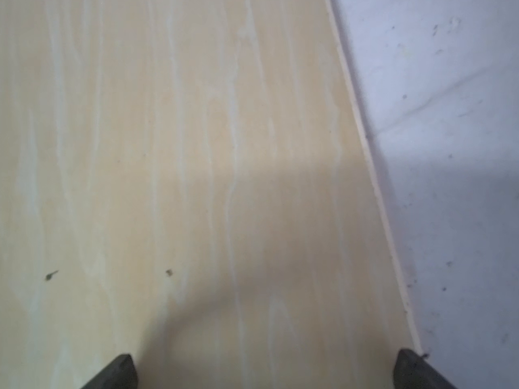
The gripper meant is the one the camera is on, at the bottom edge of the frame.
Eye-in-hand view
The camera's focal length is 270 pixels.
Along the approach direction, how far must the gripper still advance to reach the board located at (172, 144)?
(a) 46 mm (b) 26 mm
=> (a)
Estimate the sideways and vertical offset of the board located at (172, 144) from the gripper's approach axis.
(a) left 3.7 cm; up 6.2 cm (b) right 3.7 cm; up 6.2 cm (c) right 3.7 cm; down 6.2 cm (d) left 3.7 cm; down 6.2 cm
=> (a)
